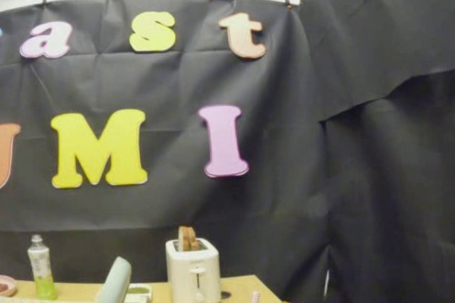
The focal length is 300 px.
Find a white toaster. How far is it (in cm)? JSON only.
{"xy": [191, 266], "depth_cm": 70.4}
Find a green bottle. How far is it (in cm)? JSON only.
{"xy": [37, 253], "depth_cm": 71.7}
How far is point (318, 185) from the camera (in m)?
1.101
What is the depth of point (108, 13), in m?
1.013
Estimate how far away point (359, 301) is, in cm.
83.3
